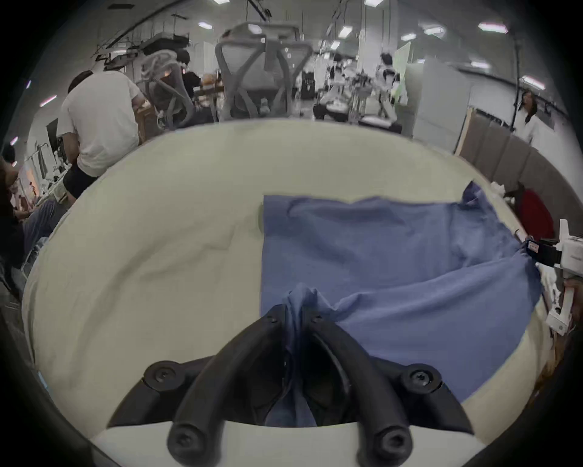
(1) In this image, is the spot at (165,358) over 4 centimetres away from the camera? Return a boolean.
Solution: True
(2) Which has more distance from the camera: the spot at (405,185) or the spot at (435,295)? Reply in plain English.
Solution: The spot at (405,185).
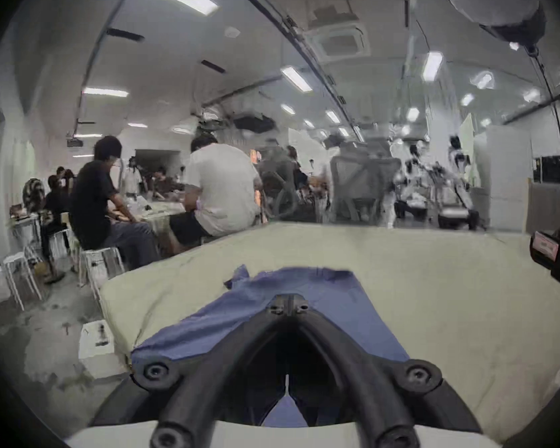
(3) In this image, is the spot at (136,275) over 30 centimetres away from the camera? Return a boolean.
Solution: True
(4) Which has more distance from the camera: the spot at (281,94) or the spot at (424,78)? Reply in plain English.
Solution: The spot at (281,94).
